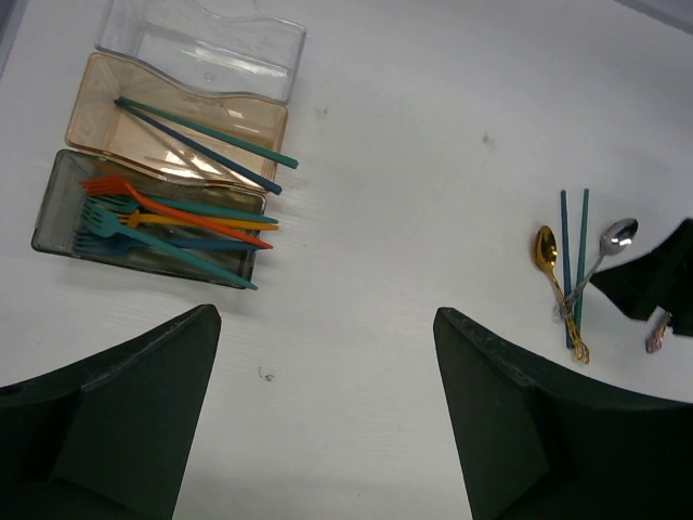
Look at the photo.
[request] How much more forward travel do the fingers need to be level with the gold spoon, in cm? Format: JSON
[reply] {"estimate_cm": 22.9}
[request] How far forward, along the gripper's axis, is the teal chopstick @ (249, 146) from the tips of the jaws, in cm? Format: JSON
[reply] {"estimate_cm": 21.8}
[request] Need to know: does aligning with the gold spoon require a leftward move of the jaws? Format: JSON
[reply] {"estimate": false}
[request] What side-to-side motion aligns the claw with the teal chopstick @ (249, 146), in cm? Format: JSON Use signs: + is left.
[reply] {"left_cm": 7.3}
